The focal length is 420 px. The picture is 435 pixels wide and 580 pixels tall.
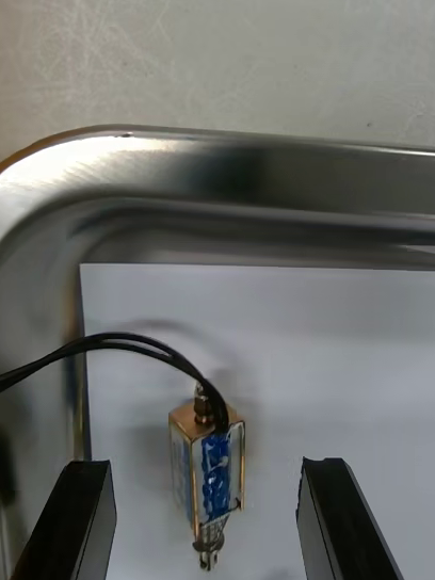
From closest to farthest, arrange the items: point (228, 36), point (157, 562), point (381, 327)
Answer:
point (228, 36) → point (381, 327) → point (157, 562)

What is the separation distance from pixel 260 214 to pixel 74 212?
3.6cm

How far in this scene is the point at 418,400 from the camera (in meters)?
0.121

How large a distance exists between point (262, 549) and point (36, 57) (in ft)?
0.503

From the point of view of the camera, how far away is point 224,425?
104 mm

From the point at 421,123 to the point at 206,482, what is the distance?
0.103 meters

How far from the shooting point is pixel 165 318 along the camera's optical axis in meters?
0.110

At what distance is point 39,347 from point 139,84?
0.215 feet

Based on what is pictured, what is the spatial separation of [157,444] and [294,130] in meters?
0.093

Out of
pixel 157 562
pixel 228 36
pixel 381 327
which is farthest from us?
pixel 157 562

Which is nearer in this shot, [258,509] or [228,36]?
[228,36]

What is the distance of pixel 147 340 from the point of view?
10.9 centimetres

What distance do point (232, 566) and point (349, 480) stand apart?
0.069 m

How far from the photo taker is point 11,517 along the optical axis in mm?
98

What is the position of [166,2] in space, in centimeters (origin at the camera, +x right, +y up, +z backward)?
(-1.1, 6.4, -9.0)

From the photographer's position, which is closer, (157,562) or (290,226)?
(290,226)

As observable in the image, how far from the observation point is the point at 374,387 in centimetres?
11.9

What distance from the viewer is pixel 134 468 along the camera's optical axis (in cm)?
12.3

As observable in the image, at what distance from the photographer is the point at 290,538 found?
135 millimetres

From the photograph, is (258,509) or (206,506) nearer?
(206,506)

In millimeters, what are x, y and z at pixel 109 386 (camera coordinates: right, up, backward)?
(-30, -26, -115)

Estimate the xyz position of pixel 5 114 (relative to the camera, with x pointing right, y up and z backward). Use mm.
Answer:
(-50, 42, -96)

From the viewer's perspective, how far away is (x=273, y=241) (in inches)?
4.10
